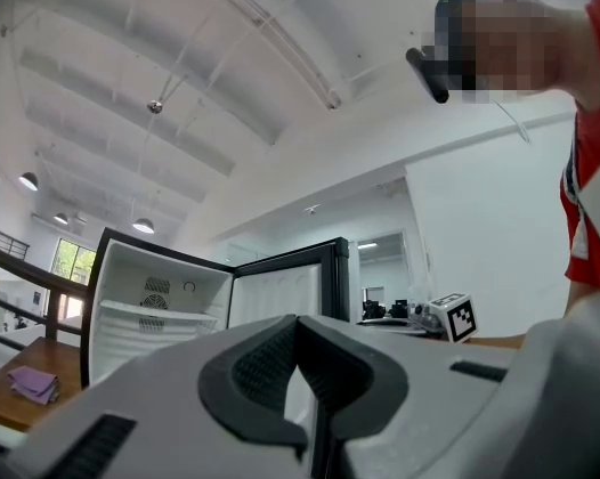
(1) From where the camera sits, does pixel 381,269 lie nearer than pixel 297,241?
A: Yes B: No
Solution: A
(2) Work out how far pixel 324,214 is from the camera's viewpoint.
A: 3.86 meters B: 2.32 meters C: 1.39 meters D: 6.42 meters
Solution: A
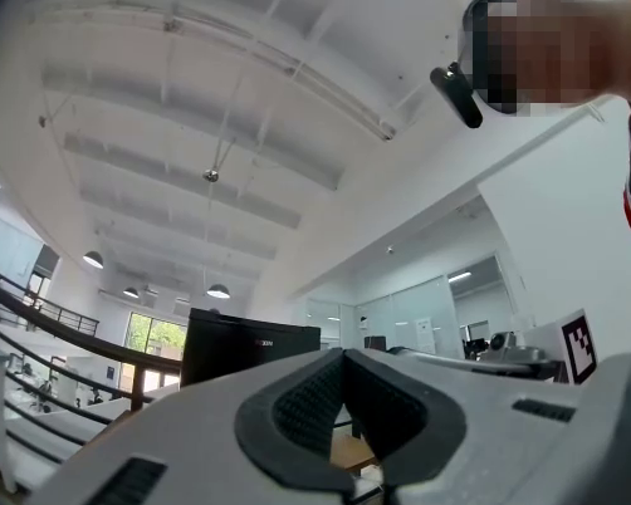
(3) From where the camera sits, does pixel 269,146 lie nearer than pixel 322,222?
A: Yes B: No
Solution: A
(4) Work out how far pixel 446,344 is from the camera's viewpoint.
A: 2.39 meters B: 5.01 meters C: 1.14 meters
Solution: A
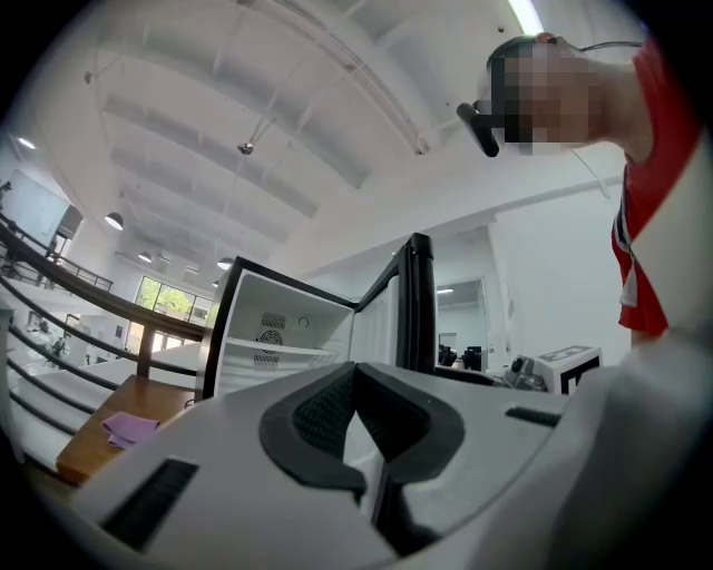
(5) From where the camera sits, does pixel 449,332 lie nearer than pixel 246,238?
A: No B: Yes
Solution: B
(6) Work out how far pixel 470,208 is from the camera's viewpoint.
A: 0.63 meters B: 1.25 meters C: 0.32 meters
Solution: B
